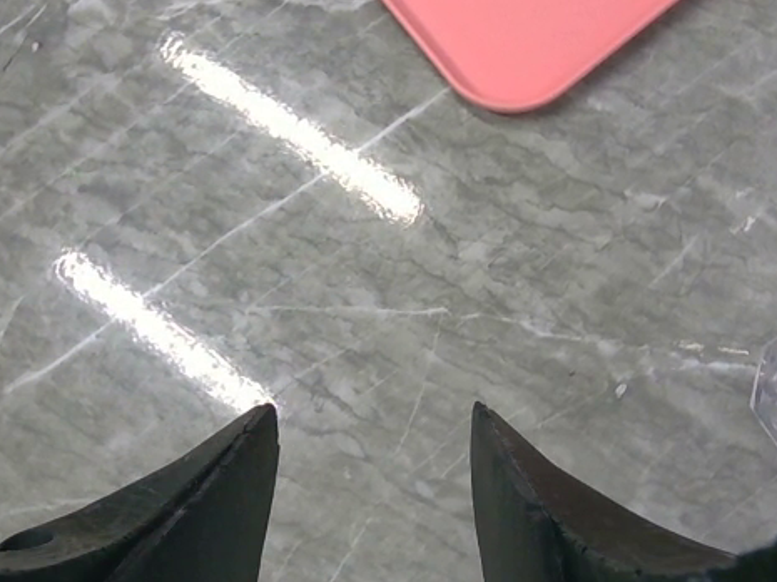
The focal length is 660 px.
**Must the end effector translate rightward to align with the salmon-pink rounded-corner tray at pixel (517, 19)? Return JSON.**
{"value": true}

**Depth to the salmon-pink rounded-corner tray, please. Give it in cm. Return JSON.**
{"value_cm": 28.9}

